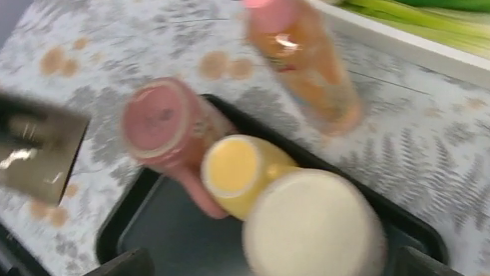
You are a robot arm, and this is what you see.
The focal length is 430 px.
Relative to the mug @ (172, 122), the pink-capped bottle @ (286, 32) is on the right in the image.
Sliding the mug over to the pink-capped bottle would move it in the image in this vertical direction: up.
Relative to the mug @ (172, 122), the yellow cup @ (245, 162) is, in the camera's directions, 68 mm to the right, 38 mm down and 22 mm back.
